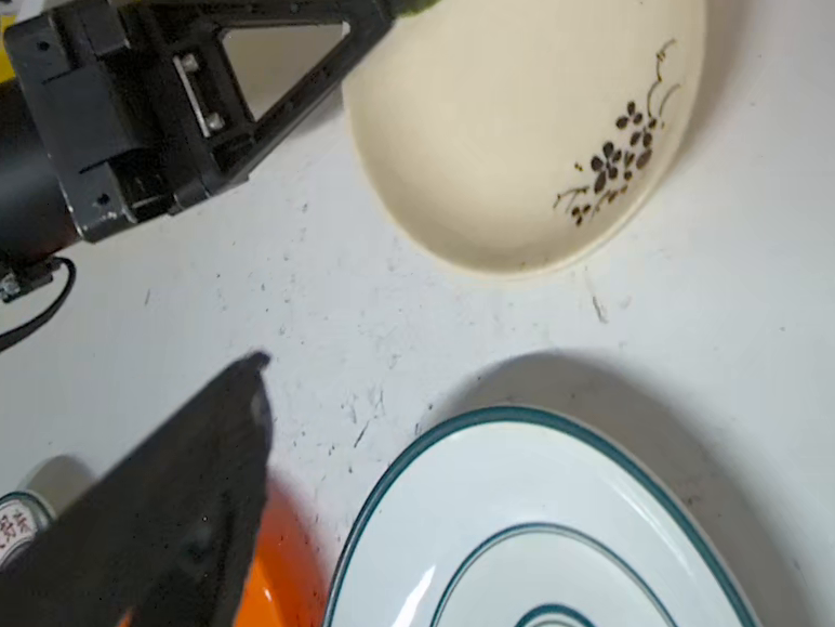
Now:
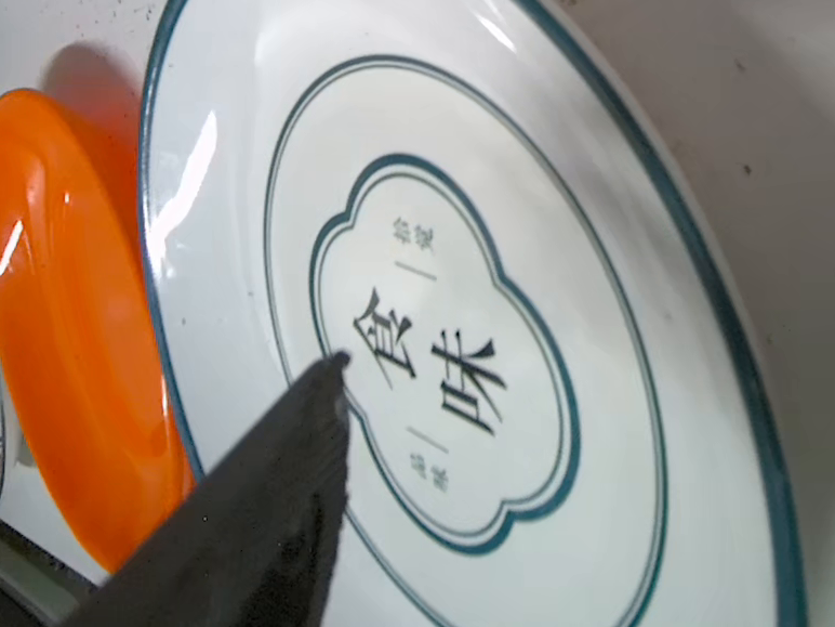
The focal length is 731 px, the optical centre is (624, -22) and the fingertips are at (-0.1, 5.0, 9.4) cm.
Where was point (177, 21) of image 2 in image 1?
[397, 481]
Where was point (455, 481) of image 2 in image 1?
out of view
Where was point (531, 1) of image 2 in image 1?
[665, 498]
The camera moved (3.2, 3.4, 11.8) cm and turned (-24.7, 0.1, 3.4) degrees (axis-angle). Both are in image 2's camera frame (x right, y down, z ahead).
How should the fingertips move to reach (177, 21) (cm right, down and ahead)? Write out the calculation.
In image 1: (397, 481)
Lens distortion: small
Without the rotation = (397, 481) rotated by (24.7, -0.1, -3.4) degrees = (450, 115)
Parallax in x = 450 - 177 = 273 px
Pixels from centre = 450 - 624 = -174 px
Depth = (focal length * move right - pixels from centre * move ahead) / parallax = (731 * 3.2 - (-174) * 11.8) / 273 = (2339.2 - (-2053.2)) / 273 = 4392.4 / 273 = 16.1 cm
Right of the camera = (x - centre x) * depth / focal length = (177 - 624) * 16.1 / 731 = -9.8 cm
Down from the camera = (y - centre y) * depth / focal length = (21 - (-22)) * 16.1 / 731 = 0.9 cm
Offset = (right, down, depth) - fingertips = (-9.8, 0.9, 16.1) - (-0.1, 5.0, 9.4) = (-9.7, -4.1, 6.7) cm
Between the fingers? no
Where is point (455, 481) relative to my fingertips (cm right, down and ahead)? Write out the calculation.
In image 1: out of view, so can't triangulate
Depth by eye ~ 14.9 cm
Right of the camera ~ -3.5 cm
Down from the camera ~ 9.6 cm
Offset = (right, down, depth) - fingertips = (-3.5, 9.6, 14.9) - (-0.1, 5.0, 9.4) = (-3.4, 4.6, 5.5) cm
Between the fingers? no
